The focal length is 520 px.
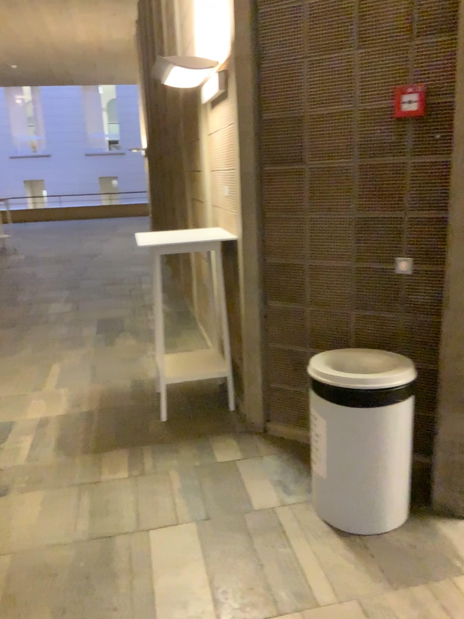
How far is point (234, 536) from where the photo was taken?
2277mm

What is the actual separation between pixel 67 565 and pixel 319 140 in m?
2.26

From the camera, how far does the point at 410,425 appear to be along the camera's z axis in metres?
2.36

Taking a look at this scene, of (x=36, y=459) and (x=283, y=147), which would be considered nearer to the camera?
(x=283, y=147)

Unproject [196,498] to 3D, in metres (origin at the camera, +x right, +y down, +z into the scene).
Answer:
(-0.17, 0.97, 2.56)

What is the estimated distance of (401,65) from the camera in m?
2.33

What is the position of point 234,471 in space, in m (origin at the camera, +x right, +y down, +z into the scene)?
(0.02, 0.90, 2.77)

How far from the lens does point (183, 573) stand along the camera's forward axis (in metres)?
2.09

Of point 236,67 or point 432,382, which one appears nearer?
point 432,382

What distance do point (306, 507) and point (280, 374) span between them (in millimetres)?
814

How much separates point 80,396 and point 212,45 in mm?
2527

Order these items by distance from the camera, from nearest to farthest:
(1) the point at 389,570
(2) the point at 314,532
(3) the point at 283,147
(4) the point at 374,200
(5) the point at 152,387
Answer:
(1) the point at 389,570
(2) the point at 314,532
(4) the point at 374,200
(3) the point at 283,147
(5) the point at 152,387

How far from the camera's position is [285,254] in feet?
9.32

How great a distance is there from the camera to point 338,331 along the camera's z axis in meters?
2.81

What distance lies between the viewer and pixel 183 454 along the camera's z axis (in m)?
2.95

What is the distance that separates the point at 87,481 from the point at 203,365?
1.25 metres

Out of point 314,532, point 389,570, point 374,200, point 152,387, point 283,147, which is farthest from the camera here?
point 152,387

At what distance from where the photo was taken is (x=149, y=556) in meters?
2.19

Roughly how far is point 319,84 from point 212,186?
119 centimetres

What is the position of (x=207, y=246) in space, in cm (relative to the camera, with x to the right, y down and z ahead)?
(-14, -34, 317)

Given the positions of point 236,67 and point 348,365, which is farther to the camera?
point 236,67

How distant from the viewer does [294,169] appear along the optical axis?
270cm

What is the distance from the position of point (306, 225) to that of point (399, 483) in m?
1.34
